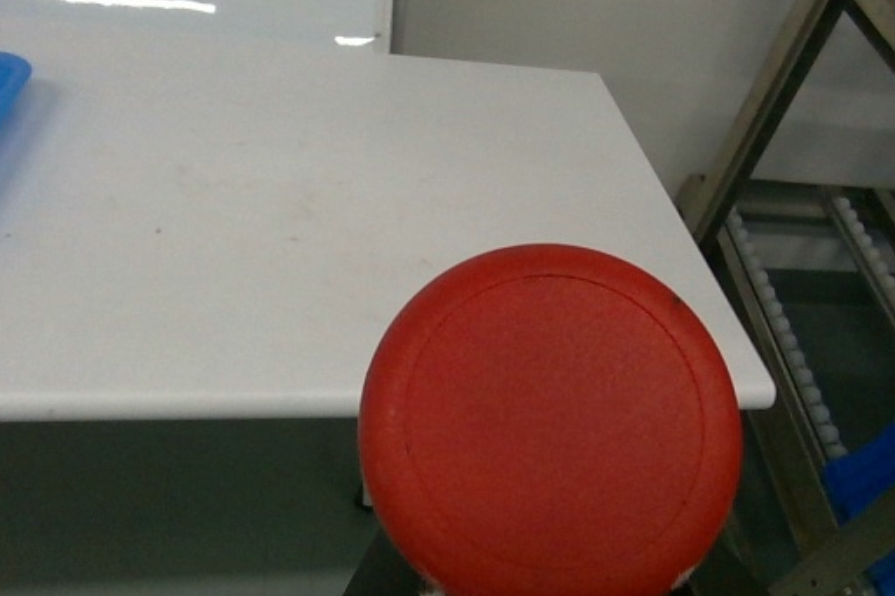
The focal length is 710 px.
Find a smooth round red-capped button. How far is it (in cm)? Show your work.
Pixel: (550, 450)
Edge pixels: (360, 434), (740, 434)
Size in the image = 740 - 360 = 380 px
Actual size ≈ 3.7 cm
Depth = focal length * actual size / size in the image = 710 * 3.7 / 380 = 6.9 cm
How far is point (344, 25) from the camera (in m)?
0.806
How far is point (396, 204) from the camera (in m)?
0.618
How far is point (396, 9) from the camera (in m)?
0.819
